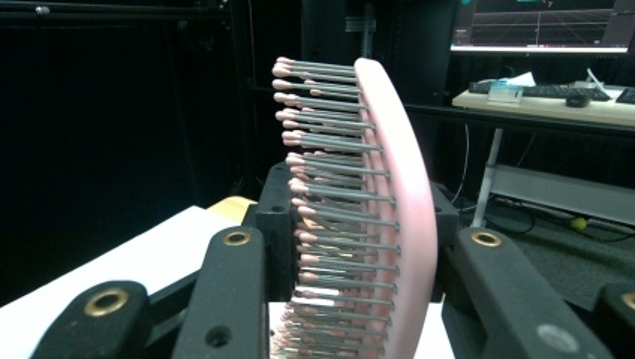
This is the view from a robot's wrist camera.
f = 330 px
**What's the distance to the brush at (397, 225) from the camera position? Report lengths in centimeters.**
That's 7.4 cm.

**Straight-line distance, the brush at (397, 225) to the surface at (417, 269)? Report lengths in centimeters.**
Estimated: 1.1 cm.

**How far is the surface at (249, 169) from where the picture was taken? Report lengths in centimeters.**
About 159.7 cm from the camera.

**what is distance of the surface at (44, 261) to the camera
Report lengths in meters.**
1.045 m from the camera.

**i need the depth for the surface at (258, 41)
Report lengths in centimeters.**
The camera is 139.5 cm from the surface at (258, 41).

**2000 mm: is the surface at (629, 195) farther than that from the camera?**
no

